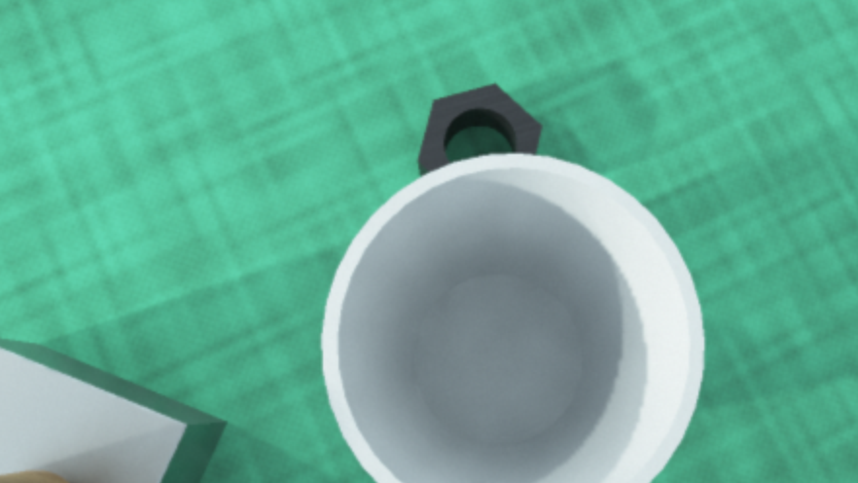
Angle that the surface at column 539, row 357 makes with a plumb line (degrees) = 90
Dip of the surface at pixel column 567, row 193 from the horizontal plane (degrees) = 81
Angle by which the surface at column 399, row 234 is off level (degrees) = 81
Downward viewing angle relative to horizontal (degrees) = 80
